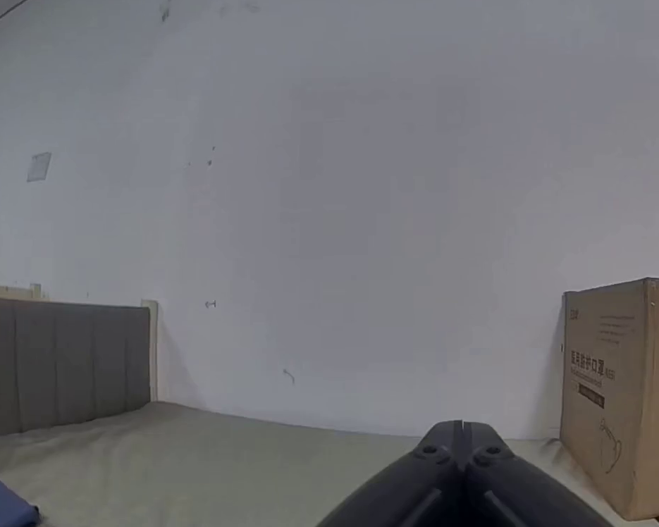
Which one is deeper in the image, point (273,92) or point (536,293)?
point (273,92)
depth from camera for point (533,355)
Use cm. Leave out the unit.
116.0
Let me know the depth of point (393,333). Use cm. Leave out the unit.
130.5
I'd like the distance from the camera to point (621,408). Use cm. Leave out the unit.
63.5
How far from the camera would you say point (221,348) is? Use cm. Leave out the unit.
148.2
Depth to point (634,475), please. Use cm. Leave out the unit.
53.2
